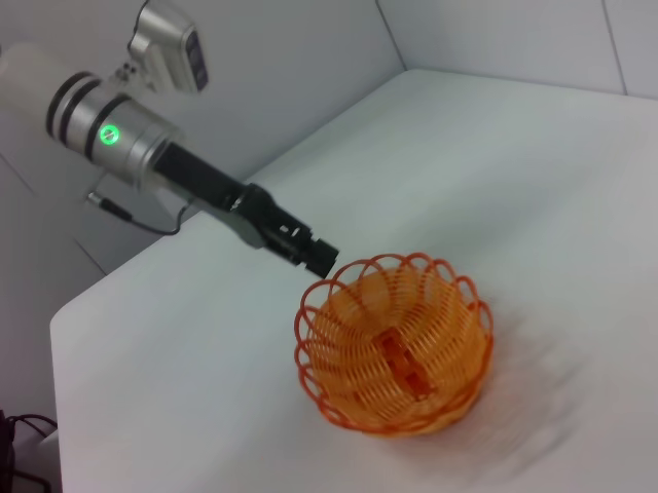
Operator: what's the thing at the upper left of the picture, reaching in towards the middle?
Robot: it's a robot arm with a dark gripper on the end.
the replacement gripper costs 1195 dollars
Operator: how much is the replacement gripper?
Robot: 1195 dollars
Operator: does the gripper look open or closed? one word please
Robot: closed
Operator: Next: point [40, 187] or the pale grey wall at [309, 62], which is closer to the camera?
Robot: pale grey wall at [309, 62]
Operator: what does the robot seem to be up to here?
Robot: putting an item in or taking it out of a basket
